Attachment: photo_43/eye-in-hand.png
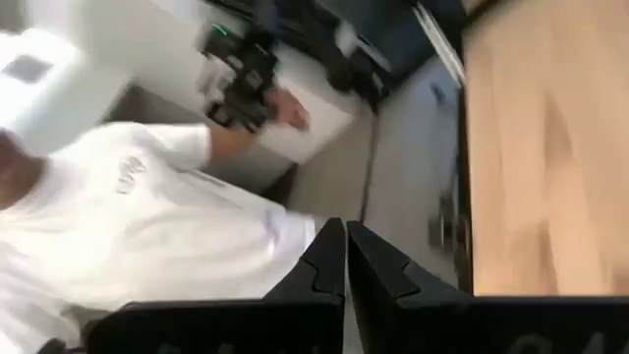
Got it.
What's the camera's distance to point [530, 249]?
34.7 cm
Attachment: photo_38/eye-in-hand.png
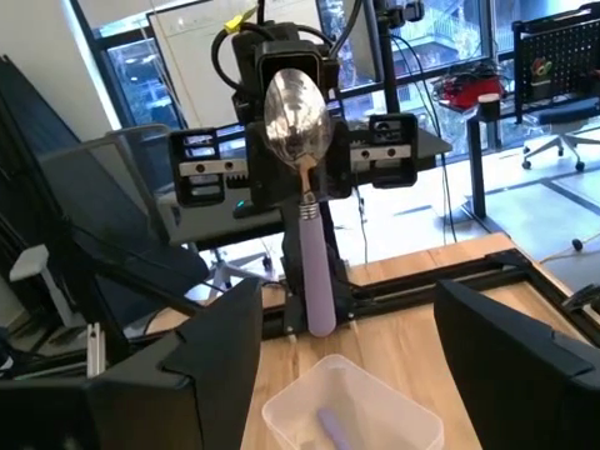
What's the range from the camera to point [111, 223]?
196.5 cm
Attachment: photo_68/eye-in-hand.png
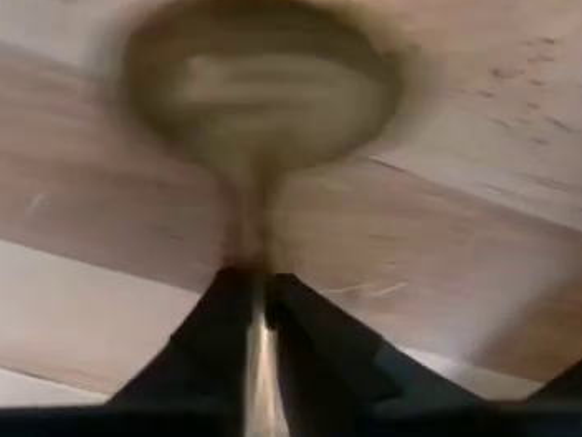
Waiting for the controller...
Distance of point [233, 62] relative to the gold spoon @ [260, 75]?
0.4 cm
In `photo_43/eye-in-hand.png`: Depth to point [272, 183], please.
322.3 cm
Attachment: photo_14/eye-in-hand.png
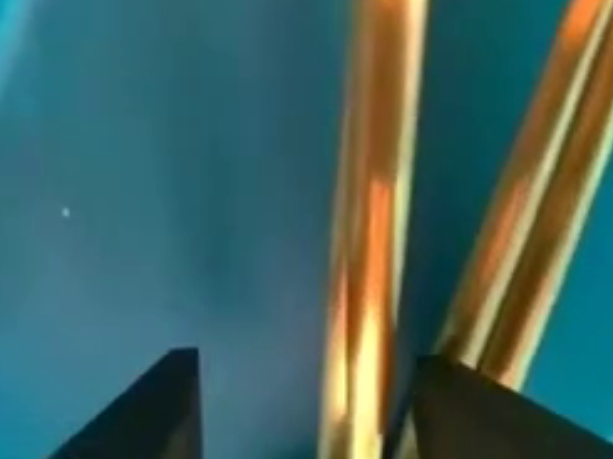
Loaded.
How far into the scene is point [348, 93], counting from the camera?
9.8 cm
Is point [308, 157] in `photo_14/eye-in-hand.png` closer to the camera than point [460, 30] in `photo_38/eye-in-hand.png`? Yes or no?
yes
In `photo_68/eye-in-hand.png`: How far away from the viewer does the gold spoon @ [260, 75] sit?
7.3 cm
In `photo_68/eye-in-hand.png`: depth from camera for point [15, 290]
10.2 cm
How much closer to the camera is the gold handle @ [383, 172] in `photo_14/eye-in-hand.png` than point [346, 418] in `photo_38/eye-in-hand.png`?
41.7 cm
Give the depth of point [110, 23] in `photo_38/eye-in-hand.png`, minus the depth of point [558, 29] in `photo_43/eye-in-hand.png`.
277.8 cm
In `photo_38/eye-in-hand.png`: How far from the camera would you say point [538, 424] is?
6.4 cm
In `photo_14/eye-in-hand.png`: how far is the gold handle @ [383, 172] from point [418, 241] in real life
1.4 cm
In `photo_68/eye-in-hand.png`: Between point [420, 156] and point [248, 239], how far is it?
3.2 cm
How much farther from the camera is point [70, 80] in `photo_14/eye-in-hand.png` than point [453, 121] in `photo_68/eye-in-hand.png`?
2.4 cm
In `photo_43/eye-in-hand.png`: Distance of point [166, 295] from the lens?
54.7 cm
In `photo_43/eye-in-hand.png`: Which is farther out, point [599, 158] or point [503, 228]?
point [503, 228]
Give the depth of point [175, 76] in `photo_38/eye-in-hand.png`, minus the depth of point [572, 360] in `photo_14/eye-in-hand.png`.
279.9 cm
